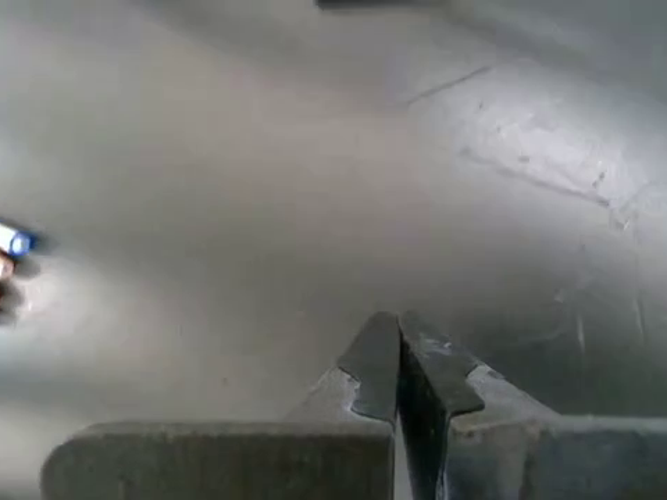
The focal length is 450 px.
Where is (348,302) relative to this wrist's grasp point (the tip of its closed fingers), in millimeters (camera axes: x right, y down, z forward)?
(-7, -1, 44)

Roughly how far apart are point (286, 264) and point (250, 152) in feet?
0.156

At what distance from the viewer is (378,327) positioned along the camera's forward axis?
0.304ft

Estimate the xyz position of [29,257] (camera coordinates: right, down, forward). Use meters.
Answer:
(-0.155, 0.004, 0.230)

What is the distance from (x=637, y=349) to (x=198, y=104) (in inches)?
7.02

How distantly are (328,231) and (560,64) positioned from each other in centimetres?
8.8

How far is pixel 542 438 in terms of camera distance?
3.9cm

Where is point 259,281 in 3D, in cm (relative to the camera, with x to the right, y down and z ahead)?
(-2.8, 1.2, 16.9)

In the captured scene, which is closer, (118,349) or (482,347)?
(482,347)

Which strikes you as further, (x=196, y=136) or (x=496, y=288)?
(x=196, y=136)

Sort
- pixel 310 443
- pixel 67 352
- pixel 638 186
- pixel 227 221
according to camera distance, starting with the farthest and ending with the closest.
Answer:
pixel 67 352 → pixel 227 221 → pixel 638 186 → pixel 310 443

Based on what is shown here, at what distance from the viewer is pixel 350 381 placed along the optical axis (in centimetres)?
6.9

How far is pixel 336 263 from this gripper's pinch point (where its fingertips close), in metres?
0.050

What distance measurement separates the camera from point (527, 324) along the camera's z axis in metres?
0.128

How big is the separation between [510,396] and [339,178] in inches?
4.22

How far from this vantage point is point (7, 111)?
0.820ft

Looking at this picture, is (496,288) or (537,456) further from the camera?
(496,288)

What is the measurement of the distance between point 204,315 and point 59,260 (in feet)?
0.312

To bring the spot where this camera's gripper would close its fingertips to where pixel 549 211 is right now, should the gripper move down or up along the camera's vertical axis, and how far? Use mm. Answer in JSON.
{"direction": "up", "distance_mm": 30}

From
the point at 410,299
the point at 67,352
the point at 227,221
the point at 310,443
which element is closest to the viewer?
the point at 310,443

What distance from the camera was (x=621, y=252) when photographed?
0.119m

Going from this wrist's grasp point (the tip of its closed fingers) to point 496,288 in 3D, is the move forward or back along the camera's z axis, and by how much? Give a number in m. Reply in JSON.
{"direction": "forward", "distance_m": 0.024}

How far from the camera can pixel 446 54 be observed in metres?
0.145

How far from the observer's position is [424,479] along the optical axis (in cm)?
7.5

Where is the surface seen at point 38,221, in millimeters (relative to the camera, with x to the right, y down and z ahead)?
(-150, -14, 230)

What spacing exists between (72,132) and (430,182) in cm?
18.3

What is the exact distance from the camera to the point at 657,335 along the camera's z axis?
0.114 metres
